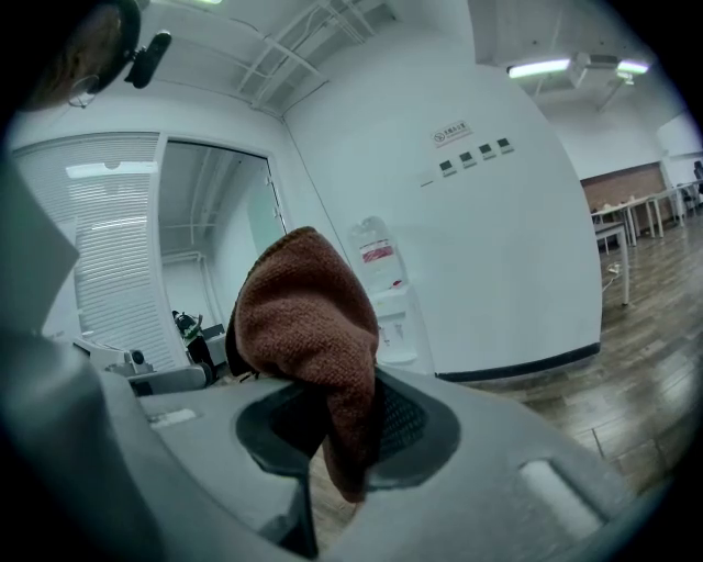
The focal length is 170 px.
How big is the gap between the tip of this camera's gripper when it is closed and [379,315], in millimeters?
853

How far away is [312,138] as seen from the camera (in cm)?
126.6

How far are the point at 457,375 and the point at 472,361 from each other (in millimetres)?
162

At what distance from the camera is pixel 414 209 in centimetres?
97.4

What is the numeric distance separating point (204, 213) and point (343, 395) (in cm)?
422.7

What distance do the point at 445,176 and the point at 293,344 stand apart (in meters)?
1.157

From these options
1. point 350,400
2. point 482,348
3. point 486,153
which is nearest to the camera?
point 350,400

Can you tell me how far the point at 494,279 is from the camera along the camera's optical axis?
2.610 ft

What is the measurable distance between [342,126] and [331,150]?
23.0cm

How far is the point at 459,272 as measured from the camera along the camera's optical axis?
2.969 feet

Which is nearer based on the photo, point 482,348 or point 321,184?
point 482,348

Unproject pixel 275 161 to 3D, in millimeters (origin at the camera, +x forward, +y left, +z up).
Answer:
(1260, 709, 1096)

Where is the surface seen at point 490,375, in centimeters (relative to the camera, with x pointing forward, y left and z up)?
(85.5, -95.3, -65.9)

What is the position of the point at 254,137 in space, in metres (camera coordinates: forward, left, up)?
(1.106, 0.894, 1.308)

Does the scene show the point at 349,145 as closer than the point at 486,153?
No

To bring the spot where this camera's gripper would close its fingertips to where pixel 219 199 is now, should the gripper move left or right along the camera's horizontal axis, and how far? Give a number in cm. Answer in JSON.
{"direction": "left", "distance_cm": 261.9}

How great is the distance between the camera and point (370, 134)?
3.256ft

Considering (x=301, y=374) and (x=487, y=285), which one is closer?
(x=301, y=374)

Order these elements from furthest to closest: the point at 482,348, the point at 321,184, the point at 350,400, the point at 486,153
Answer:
the point at 321,184, the point at 482,348, the point at 486,153, the point at 350,400

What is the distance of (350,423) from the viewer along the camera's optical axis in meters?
0.077

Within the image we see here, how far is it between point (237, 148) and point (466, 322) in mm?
2159

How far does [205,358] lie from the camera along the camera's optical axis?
2.410 metres

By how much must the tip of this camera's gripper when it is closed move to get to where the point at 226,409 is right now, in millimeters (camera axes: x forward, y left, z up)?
(-56, 48, -3)

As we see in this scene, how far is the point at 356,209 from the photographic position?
1.190 meters

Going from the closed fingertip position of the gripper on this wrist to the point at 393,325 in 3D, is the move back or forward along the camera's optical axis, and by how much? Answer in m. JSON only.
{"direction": "forward", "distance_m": 0.832}

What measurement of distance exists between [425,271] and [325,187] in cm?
105.3

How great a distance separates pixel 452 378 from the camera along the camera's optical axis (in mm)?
1015
